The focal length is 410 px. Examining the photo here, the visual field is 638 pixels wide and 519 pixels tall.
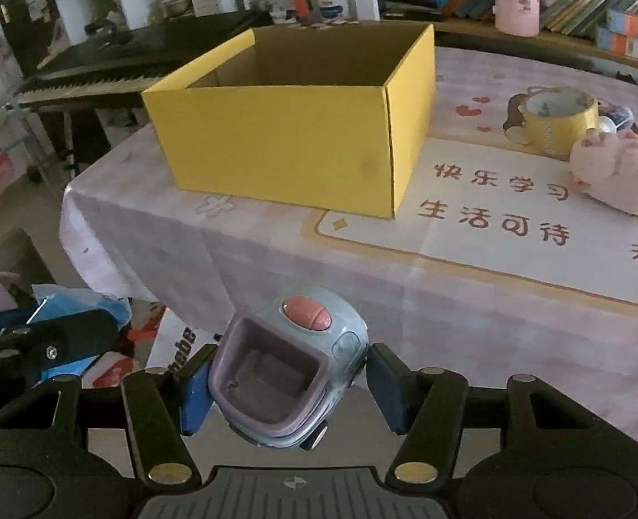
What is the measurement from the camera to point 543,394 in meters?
0.078

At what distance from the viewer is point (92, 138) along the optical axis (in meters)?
1.605

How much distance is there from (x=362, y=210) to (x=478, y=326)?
5.42 inches

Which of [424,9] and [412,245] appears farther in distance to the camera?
[424,9]

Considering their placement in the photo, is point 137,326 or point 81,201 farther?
point 137,326

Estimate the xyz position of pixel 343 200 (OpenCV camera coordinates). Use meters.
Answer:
(0.021, -0.050, 0.355)

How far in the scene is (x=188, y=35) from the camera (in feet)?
2.835

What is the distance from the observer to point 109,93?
775mm

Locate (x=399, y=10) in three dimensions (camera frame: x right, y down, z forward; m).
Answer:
(0.171, -0.503, 0.732)

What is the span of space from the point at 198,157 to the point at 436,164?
23.7 centimetres

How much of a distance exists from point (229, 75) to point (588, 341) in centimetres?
46.1

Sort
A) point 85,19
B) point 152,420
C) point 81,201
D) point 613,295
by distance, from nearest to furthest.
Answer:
point 152,420
point 613,295
point 81,201
point 85,19

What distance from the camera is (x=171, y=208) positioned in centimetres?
41.1

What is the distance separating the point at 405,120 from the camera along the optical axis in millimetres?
336

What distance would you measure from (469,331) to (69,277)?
164.8 centimetres

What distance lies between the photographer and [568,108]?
0.394 m

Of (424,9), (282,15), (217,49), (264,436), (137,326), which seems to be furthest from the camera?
(137,326)

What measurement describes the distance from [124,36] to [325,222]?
111.5cm

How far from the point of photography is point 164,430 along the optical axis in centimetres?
6.8

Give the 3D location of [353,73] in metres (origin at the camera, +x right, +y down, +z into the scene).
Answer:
(0.045, -0.227, 0.477)

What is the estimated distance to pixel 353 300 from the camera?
336 mm

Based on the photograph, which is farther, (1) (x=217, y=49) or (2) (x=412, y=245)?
(1) (x=217, y=49)

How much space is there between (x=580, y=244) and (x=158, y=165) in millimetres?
471
